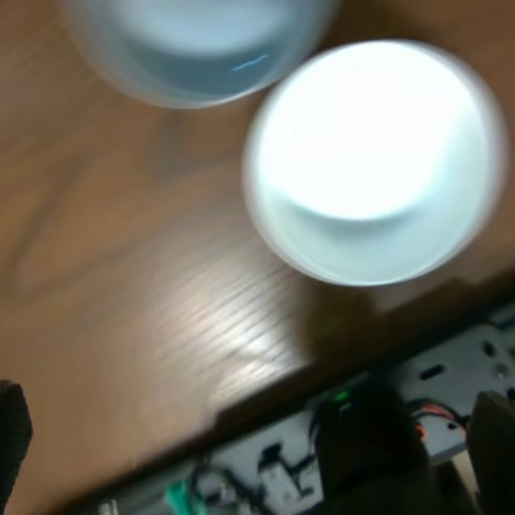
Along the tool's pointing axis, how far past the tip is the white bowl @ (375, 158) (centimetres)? about 19.8cm
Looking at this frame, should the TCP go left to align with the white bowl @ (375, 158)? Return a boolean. false
